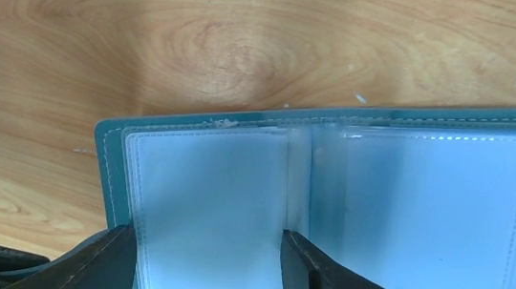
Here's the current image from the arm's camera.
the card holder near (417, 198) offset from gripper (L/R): 0.069 meters to the right.
